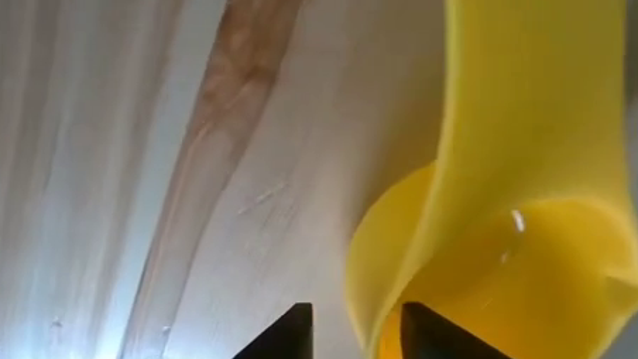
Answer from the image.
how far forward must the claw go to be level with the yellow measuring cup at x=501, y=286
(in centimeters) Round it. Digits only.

3

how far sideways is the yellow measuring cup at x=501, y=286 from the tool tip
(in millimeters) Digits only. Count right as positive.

46

